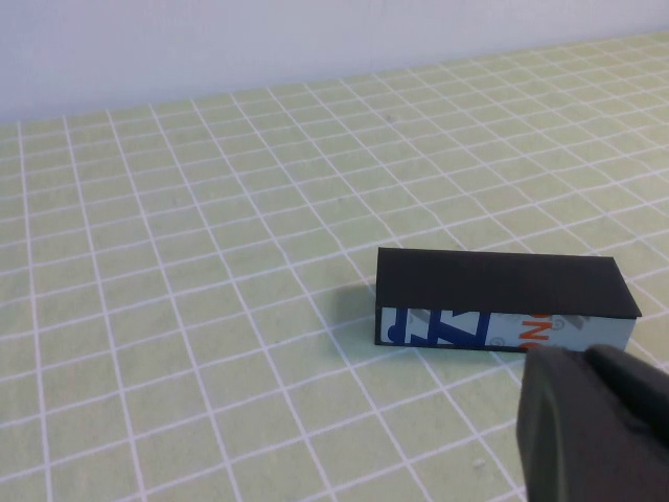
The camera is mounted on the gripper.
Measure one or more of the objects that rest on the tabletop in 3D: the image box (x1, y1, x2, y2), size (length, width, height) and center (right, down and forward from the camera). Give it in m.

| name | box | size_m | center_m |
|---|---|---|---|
| black rectangular box | [375, 248, 641, 351] | [0.169, 0.066, 0.040] | [0.115, 0.038, 0.454] |

